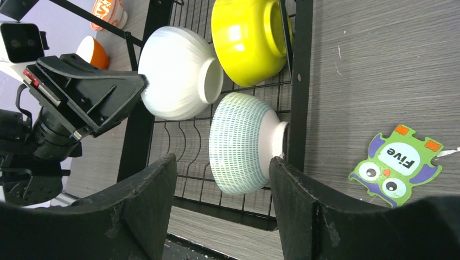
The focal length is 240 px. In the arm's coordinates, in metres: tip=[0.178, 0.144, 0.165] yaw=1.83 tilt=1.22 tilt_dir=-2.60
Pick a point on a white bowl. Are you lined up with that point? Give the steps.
White bowl: at (179, 65)
Going straight down, the gripper lands at: (307, 175)
Error right in the picture: about -0.082 m
Error up in the picture: about 0.112 m
Picture right, in the arm's axes = (cos(yaw), sin(yaw)) = (cos(1.83), sin(1.83)) = (-0.256, 0.967)
Picture up, in the arm's axes = (-sin(yaw), cos(yaw)) = (-0.967, -0.256)
Move = error right * picture right + error up * picture up = -0.082 * (-0.256, 0.967) + 0.112 * (-0.967, -0.256) = (-0.087, -0.108) m
New position = tip + move = (0.178, 0.144) + (-0.087, -0.108) = (0.091, 0.036) m
Length of the move = sqrt((-0.087)^2 + (-0.108)^2) = 0.139 m
Lined up (within 0.02 m)? 0.139 >= 0.02, so no
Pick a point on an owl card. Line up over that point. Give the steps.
Owl card: at (396, 169)
Going straight down, the gripper lands at: (307, 175)
Error right in the picture: about 0.086 m
Error up in the picture: about 0.000 m
Picture right, in the arm's axes = (cos(yaw), sin(yaw)) = (cos(1.83), sin(1.83)) = (-0.256, 0.967)
Picture up, in the arm's axes = (-sin(yaw), cos(yaw)) = (-0.967, -0.256)
Move = error right * picture right + error up * picture up = 0.086 * (-0.256, 0.967) + 0.000 * (-0.967, -0.256) = (-0.022, 0.083) m
New position = tip + move = (0.178, 0.144) + (-0.022, 0.083) = (0.156, 0.227) m
Length of the move = sqrt((-0.022)^2 + 0.083^2) = 0.086 m
Already lined up (within 0.02 m)? 0.086 >= 0.02, so no
